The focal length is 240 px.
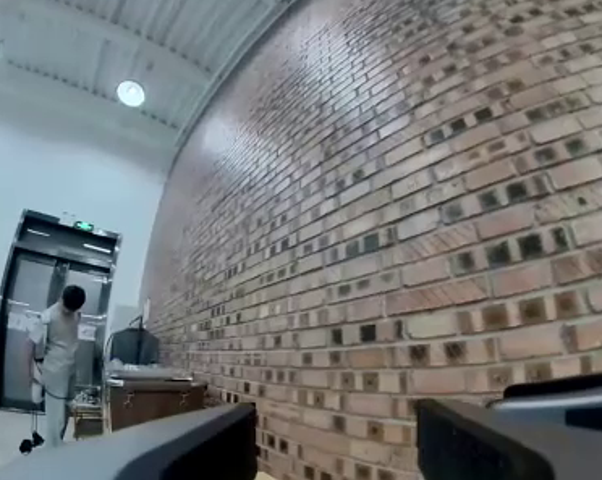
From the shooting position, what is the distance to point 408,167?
0.624m

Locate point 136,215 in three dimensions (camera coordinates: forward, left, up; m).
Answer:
(4.676, 3.376, 0.572)

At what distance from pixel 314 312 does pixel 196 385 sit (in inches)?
26.63

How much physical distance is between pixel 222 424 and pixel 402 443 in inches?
22.13

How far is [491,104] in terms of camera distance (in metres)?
0.482

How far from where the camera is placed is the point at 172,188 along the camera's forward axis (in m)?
4.172

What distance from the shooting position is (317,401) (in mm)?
603

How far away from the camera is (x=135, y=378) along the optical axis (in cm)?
80.6

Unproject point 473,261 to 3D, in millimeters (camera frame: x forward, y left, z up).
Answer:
(426, -352, -35)

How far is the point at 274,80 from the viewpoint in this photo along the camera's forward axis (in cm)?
177.0

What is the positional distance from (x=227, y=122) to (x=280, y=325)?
2.305 m

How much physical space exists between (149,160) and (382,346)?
6.246 metres

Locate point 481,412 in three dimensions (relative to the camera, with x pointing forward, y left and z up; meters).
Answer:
(0.055, -0.059, -0.056)

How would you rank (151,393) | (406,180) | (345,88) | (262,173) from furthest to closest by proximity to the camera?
(262,173), (345,88), (151,393), (406,180)

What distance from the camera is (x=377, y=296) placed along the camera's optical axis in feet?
1.883

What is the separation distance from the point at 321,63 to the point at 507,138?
116.6 centimetres

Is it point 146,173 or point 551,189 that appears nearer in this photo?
point 551,189

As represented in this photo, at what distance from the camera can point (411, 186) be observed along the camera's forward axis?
1.963ft

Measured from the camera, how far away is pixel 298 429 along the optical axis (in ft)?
2.033

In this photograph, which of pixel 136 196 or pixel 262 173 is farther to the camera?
pixel 136 196

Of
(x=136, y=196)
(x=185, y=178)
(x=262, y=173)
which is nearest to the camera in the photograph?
(x=262, y=173)

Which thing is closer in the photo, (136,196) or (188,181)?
(188,181)

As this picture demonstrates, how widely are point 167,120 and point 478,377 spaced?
6.826 meters
